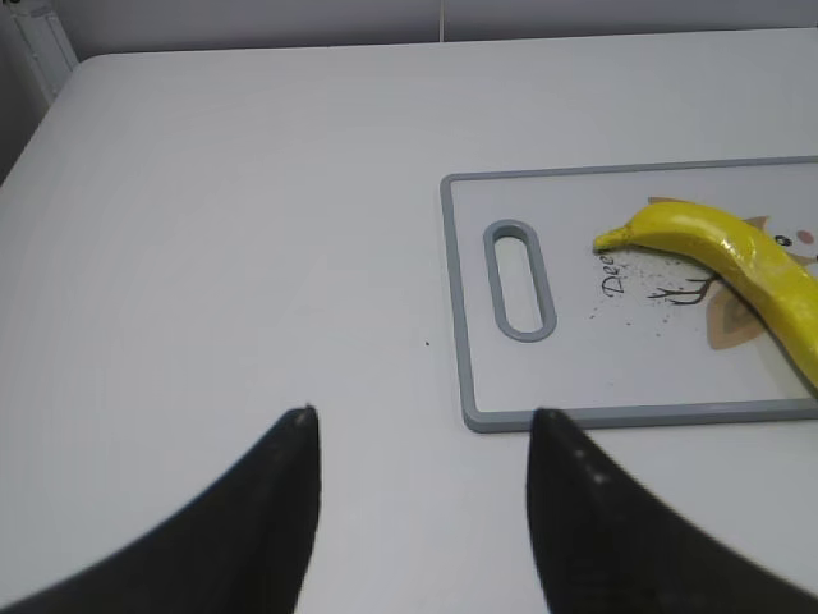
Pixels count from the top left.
sideways move needed to align with the board at (x=467, y=294)?
A. left by 3.4 cm B. right by 3.4 cm
B
